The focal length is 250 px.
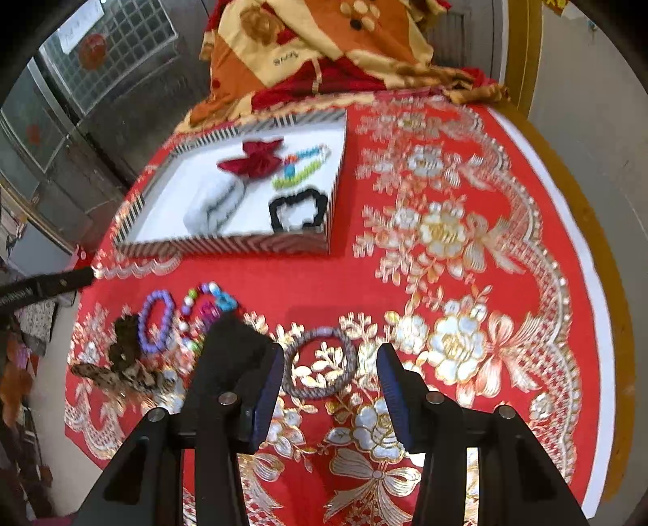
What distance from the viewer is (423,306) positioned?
19.1 cm

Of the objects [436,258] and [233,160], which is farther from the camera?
[233,160]

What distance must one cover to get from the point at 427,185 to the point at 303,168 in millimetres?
151

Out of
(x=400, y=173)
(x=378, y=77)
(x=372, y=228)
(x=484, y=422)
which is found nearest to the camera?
(x=484, y=422)

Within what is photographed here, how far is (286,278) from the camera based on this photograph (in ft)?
0.742

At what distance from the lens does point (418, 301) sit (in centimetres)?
19.4

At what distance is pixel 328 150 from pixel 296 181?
0.070m

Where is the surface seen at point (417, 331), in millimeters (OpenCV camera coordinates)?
(70, 34, 183)

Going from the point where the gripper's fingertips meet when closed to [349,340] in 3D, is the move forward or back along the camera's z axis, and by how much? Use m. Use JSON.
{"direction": "forward", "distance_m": 0.059}

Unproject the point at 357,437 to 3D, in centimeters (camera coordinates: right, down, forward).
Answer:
(2.2, 11.0, 15.9)

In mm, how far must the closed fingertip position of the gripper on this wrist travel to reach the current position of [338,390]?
63

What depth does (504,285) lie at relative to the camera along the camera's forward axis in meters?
0.182

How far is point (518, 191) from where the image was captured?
0.220 meters

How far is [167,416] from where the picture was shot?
6.3 centimetres

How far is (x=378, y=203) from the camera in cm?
24.5

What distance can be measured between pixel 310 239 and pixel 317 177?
0.112m

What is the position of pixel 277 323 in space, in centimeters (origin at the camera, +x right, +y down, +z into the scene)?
(-4.2, 3.1, 20.9)

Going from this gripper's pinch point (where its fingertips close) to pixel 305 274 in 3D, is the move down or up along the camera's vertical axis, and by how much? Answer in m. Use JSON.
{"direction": "up", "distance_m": 0.048}

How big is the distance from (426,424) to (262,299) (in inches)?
7.14

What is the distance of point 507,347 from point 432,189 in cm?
17.9

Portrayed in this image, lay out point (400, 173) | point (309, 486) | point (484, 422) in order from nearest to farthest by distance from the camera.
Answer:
point (484, 422), point (309, 486), point (400, 173)

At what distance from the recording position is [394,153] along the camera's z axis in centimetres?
27.7

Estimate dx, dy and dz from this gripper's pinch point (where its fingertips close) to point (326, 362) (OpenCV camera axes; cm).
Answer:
(-0.1, 2.2, 5.9)

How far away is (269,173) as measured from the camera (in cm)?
28.7

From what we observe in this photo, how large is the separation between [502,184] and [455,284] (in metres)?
0.165

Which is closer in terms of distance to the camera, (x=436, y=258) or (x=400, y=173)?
(x=436, y=258)

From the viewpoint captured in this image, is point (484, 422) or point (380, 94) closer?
point (484, 422)
